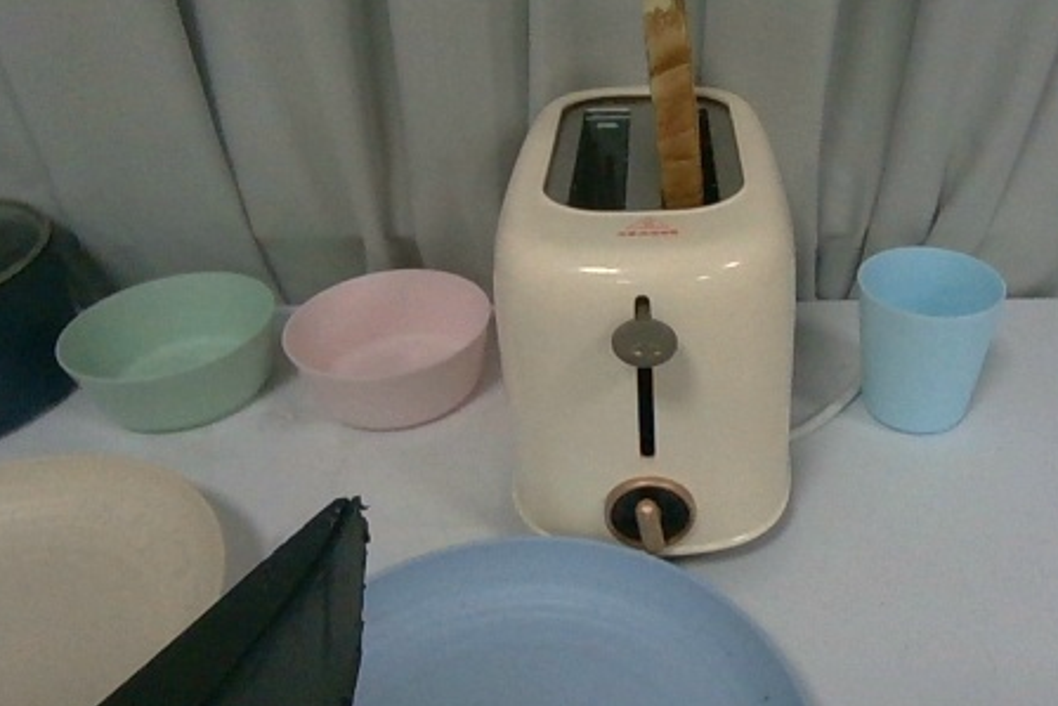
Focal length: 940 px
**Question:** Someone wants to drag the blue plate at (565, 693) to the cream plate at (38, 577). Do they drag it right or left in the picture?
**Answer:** left

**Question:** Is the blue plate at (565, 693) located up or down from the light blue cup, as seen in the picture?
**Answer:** down

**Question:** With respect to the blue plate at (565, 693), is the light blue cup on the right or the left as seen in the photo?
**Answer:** right

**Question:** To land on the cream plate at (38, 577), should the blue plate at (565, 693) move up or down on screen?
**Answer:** up

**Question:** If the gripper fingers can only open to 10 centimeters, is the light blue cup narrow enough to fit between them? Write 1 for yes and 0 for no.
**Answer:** 1

